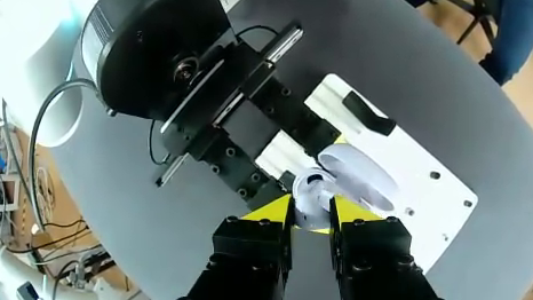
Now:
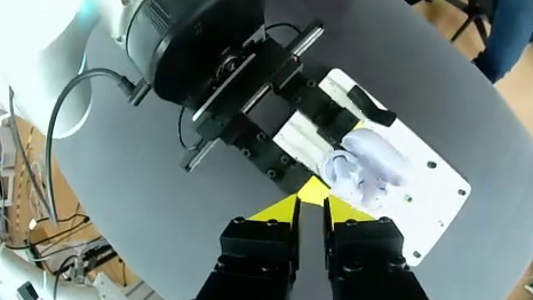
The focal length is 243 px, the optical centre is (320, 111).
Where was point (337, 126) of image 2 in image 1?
[317, 140]
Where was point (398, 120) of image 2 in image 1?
[398, 128]
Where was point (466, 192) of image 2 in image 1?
[472, 203]
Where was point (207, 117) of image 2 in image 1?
[174, 129]
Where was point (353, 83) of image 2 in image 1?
[350, 88]
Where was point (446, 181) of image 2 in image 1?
[451, 192]
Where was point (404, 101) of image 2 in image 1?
[406, 107]
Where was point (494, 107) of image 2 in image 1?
[501, 110]
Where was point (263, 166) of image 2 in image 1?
[234, 184]
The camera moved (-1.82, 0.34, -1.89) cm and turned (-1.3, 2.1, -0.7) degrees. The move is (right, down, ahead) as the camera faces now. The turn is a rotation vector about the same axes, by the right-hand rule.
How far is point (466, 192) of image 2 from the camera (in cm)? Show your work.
Same point in image 1: (472, 203)
Lens distortion: too large to triangulate
Depth ~ 32.5 cm
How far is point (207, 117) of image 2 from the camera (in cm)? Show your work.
Same point in image 1: (174, 129)
Lens distortion: too large to triangulate
Depth ~ 13.2 cm
